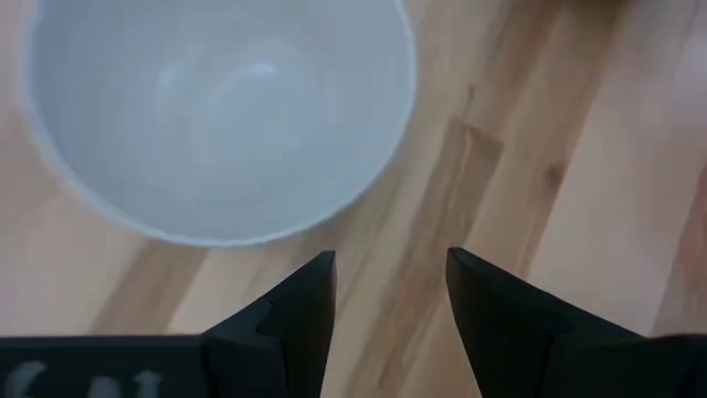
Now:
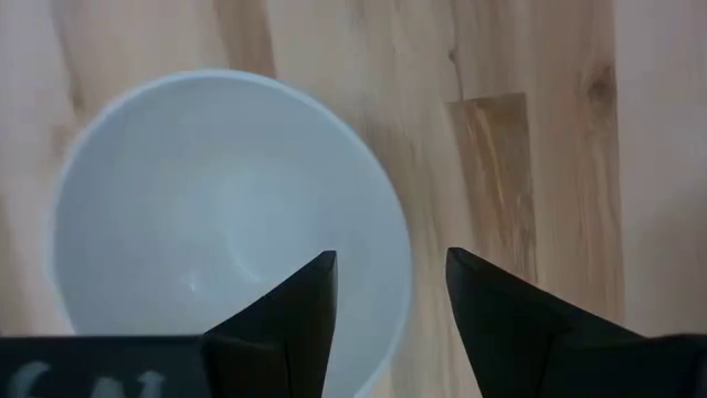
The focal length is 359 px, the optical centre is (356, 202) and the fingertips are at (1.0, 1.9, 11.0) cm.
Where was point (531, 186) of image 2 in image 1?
[476, 215]
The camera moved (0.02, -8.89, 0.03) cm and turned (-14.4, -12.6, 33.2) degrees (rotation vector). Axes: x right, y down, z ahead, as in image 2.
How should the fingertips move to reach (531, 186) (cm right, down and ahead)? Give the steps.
Same point in image 1: (476, 215)
Lens distortion: small
With the camera's turn undone = (476, 215) rotated by (14.4, 12.6, -33.2) degrees = (534, 20)
Parallax in y = 20 - 186 = -166 px
Pixels from centre = 20 - 202 = -182 px
Depth = (focal length × move down - pixels from centre × move ahead) / parallax = (359 × (-8.89) - (-182) × 0.03) / (-166) = (-3191.51 - (-5.46)) / (-166) = -3186.05 / (-166) = 19.2 cm
Right of the camera = (x - centre x) × depth / focal length = (531 - 356) × 19.2 / 359 = 9.4 cm
Down from the camera = (y - centre y) × depth / focal length = (186 - 202) × 19.2 / 359 = -0.9 cm
From the fingertips = (right, down, depth) - fingertips = (9.4, -0.9, 19.2) - (1.0, 1.9, 11.0) = (8.4, -2.8, 8.2) cm
Between the fingers? no
